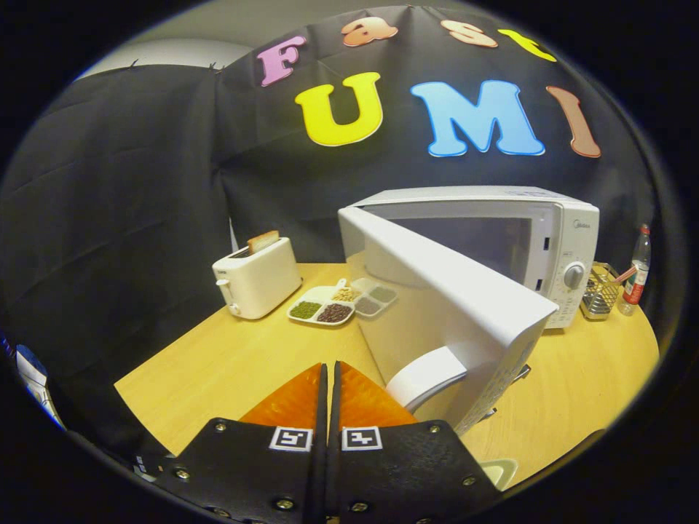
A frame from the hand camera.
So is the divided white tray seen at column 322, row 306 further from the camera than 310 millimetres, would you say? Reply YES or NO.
YES

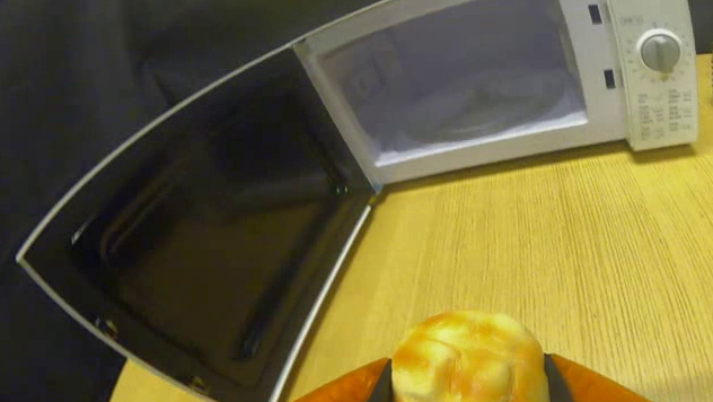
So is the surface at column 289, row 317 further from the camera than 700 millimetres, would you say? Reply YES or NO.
NO

